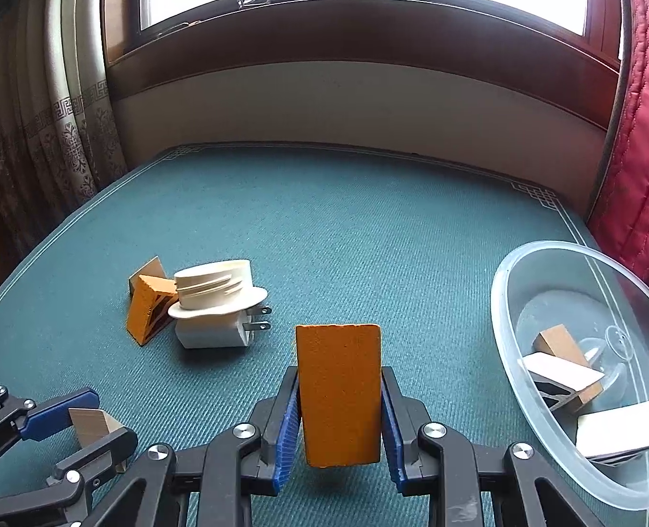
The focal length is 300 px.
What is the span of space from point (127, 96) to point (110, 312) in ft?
2.097

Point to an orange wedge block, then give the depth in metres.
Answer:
(339, 392), 0.096 metres

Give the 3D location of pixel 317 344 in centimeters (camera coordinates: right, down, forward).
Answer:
(-0.2, 2.8, 9.8)

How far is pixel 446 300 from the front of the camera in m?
0.199

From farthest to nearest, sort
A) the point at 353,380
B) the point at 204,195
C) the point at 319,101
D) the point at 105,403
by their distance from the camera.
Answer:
the point at 319,101
the point at 204,195
the point at 105,403
the point at 353,380

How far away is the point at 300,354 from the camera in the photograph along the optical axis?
0.098 meters

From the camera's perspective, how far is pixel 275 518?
0.095 meters

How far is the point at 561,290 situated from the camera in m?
0.201

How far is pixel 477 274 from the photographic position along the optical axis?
222mm

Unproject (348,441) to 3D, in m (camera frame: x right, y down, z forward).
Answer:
(0.008, 0.065, 0.094)

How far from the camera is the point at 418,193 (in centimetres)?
33.3

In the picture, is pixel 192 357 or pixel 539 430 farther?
pixel 192 357

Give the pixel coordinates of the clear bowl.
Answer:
[509,325]

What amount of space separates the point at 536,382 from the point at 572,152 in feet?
1.430

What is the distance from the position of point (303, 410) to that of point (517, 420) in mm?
126

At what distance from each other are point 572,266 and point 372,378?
9.31 inches

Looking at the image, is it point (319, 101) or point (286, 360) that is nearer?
point (286, 360)

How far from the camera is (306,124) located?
481 millimetres

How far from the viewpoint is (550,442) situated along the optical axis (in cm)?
8.3
